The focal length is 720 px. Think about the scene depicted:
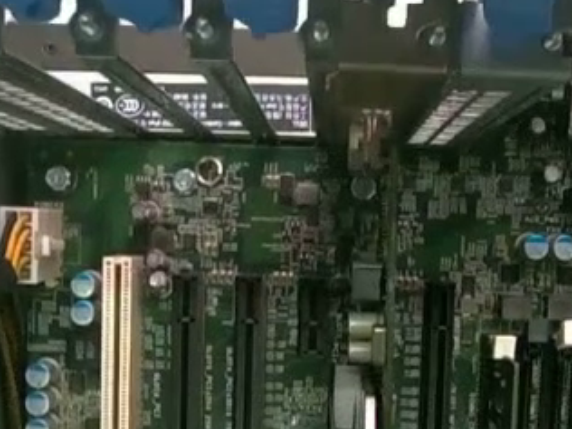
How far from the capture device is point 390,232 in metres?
0.230

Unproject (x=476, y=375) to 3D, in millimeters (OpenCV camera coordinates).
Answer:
(63, 53, 228)

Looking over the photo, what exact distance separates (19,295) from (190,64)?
0.426 feet

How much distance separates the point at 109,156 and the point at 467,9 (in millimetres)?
148

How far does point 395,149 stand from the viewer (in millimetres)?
226

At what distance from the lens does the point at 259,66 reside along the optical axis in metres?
0.144

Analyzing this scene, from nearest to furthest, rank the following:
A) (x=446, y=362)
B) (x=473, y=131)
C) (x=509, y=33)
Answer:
(x=509, y=33) → (x=473, y=131) → (x=446, y=362)

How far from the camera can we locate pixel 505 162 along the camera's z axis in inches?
9.10

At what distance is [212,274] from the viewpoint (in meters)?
0.236

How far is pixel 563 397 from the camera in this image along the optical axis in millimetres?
224

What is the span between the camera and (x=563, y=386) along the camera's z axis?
8.82 inches

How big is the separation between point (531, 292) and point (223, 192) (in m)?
0.106

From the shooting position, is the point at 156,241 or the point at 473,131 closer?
the point at 473,131

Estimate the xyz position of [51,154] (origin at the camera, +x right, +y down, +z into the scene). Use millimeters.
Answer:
(-76, -19, 241)

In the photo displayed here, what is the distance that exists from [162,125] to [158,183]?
29 mm

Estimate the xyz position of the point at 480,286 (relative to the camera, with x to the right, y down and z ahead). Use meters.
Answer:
(0.064, 0.024, 0.230)

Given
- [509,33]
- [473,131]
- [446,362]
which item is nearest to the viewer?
[509,33]

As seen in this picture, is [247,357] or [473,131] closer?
[473,131]

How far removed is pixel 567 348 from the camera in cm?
22.1

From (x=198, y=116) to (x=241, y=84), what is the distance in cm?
4.5

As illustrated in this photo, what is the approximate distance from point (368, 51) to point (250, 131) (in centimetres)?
9.9

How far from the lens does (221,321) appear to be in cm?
23.5

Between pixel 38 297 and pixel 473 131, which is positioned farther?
pixel 38 297
